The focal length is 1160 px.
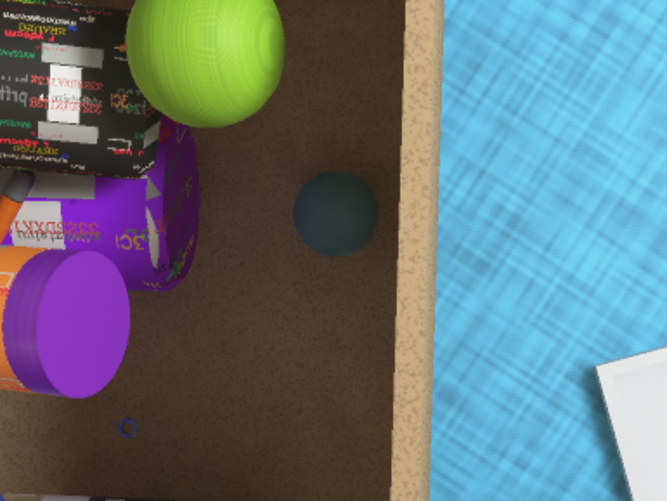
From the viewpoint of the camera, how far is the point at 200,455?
0.60 m

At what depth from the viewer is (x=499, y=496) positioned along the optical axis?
0.59 meters

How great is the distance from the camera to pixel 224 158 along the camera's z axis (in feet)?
2.00

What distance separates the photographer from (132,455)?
1.993ft

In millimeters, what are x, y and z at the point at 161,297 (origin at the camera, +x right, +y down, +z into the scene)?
(-89, 25, 609)

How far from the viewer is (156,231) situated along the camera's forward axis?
52.8 centimetres

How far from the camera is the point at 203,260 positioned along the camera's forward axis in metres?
0.61

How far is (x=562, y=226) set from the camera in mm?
592

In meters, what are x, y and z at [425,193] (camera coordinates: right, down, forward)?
(0.030, -0.019, 0.380)

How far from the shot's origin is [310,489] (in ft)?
1.96

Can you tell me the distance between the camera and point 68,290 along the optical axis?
40.8 cm

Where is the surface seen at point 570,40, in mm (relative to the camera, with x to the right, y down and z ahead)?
(121, -106, 595)
